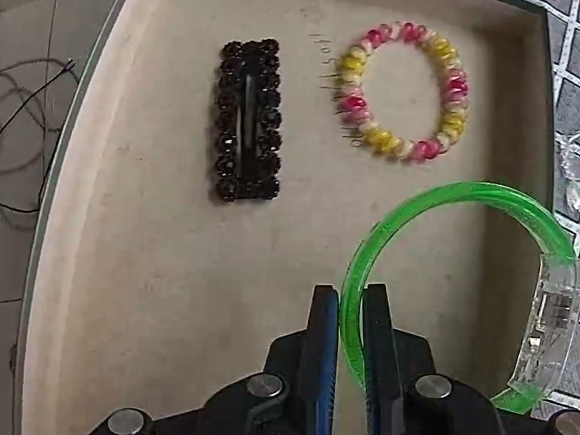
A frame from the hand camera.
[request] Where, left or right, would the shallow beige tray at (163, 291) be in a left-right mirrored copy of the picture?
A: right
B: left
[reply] A: right
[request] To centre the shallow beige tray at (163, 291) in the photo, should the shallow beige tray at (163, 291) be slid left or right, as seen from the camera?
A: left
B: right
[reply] B: right
